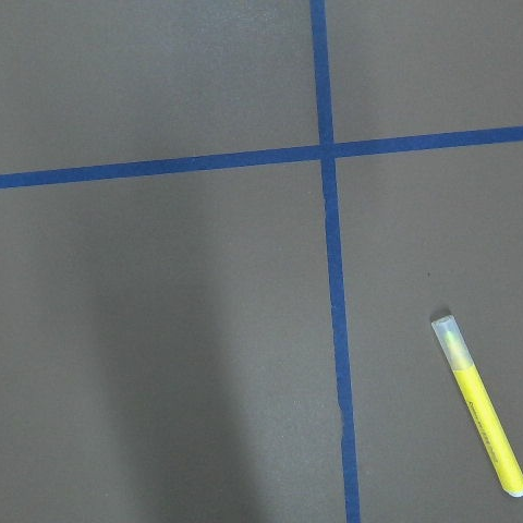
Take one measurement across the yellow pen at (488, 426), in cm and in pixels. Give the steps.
Physical size ≈ 13.5 cm
Endpoints: (441, 319), (519, 496)
Size in the image = √((519 - 441)² + (496 - 319)²) = 193 px
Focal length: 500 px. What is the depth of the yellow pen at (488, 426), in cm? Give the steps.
Distance = focal length × physical size / size in the image = 500 × 13.5 / 193 = 35.0 cm
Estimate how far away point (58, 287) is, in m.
0.369
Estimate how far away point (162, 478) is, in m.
0.372
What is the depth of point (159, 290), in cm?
36.5
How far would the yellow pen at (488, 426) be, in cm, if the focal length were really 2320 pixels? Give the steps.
Distance = focal length × physical size / size in the image = 2320 × 13.5 / 193 = 162.3 cm
